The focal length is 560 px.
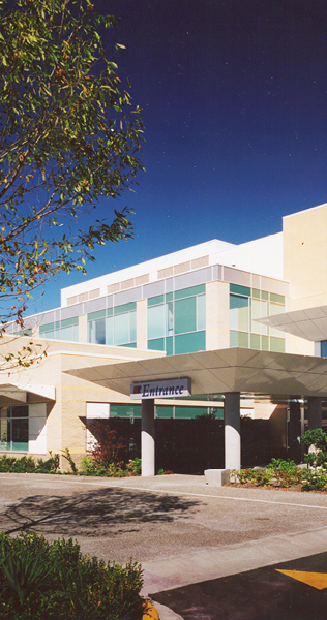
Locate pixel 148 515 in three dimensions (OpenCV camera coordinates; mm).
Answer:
(-360, 4924, 13320)

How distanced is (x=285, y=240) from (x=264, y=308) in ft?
17.7

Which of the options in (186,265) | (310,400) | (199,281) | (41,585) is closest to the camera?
(41,585)

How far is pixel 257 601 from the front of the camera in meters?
6.86

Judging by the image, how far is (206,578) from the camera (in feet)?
26.0

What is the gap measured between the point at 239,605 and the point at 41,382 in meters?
21.7

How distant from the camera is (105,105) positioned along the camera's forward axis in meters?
9.14

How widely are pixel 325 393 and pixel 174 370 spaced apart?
24.5ft

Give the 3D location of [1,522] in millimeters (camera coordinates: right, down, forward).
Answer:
(-3629, 4766, 12453)

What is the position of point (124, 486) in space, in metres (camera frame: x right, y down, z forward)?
(-1.38, 6.28, 19.77)

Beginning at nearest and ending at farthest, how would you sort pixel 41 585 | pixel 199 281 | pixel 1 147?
pixel 41 585
pixel 1 147
pixel 199 281

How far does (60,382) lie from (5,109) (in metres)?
18.5

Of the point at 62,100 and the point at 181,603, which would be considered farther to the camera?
the point at 62,100

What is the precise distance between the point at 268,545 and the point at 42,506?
7.13m

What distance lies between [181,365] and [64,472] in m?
8.89

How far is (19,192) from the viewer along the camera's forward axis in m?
9.59

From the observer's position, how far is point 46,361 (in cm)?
2750

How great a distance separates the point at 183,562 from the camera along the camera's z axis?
28.4 feet

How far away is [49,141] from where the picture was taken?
963cm

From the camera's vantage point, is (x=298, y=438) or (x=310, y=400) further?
(x=298, y=438)

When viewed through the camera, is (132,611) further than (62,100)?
No

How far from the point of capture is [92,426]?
2617 centimetres

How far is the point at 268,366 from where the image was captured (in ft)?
63.4
